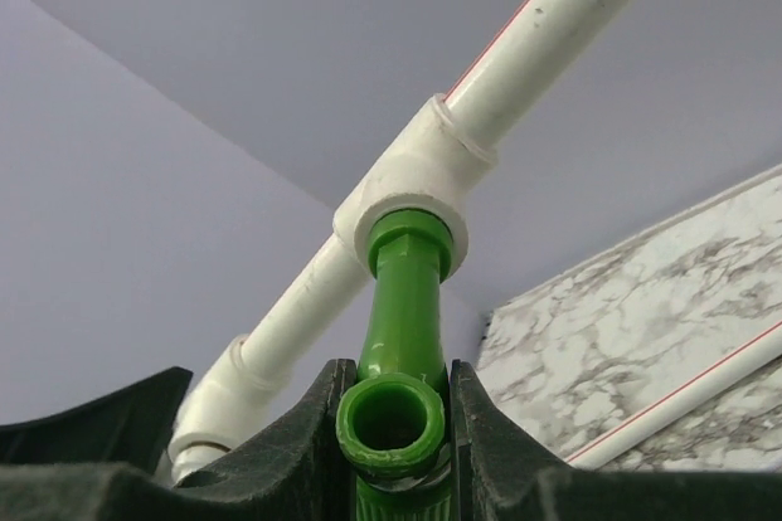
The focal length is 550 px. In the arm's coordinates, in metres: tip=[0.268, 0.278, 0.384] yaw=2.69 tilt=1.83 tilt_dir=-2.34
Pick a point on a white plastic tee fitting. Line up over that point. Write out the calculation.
White plastic tee fitting: pixel (412, 176)
Spot straight below the gripper: below the picture
Error right in the picture ≈ 0.032 m
Error up in the picture ≈ 0.050 m
Picture right, in the arm's axes = (cos(yaw), sin(yaw)) = (cos(2.69), sin(2.69)) = (-0.900, 0.436)
Picture up, in the arm's axes = (-sin(yaw), cos(yaw)) = (-0.436, -0.900)
Move = error right * picture right + error up * picture up = 0.032 * (-0.900, 0.436) + 0.050 * (-0.436, -0.900) = (-0.051, -0.031) m
Target = tip + move = (0.268, 0.278) + (-0.051, -0.031) = (0.217, 0.247) m
Length of the move = sqrt((-0.051)^2 + (-0.031)^2) = 0.060 m
Already lined up (within 0.02 m)? 0.060 >= 0.02, so no
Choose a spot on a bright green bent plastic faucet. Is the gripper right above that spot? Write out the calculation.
Bright green bent plastic faucet: pixel (403, 302)
Spot straight below the gripper: below the picture
Error right in the picture ≈ 0.015 m
Error up in the picture ≈ 0.003 m
Picture right, in the arm's axes = (cos(yaw), sin(yaw)) = (cos(2.69), sin(2.69)) = (-0.900, 0.436)
Picture up, in the arm's axes = (-sin(yaw), cos(yaw)) = (-0.436, -0.900)
Move = error right * picture right + error up * picture up = 0.015 * (-0.900, 0.436) + 0.003 * (-0.436, -0.900) = (-0.015, 0.004) m
Target = tip + move = (0.268, 0.278) + (-0.015, 0.004) = (0.253, 0.282) m
Length of the move = sqrt((-0.015)^2 + 0.004^2) = 0.016 m
Lined up (within 0.02 m)? 0.016 < 0.02, so yes
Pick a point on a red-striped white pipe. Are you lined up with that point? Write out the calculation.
Red-striped white pipe: pixel (525, 50)
Spot straight below the gripper: below the picture
Error right in the picture ≈ 0.083 m
Error up in the picture ≈ 0.060 m
Picture right, in the arm's axes = (cos(yaw), sin(yaw)) = (cos(2.69), sin(2.69)) = (-0.900, 0.436)
Picture up, in the arm's axes = (-sin(yaw), cos(yaw)) = (-0.436, -0.900)
Move = error right * picture right + error up * picture up = 0.083 * (-0.900, 0.436) + 0.060 * (-0.436, -0.900) = (-0.101, -0.018) m
Target = tip + move = (0.268, 0.278) + (-0.101, -0.018) = (0.167, 0.260) m
Length of the move = sqrt((-0.101)^2 + (-0.018)^2) = 0.103 m
Lined up (within 0.02 m)? 0.103 >= 0.02, so no
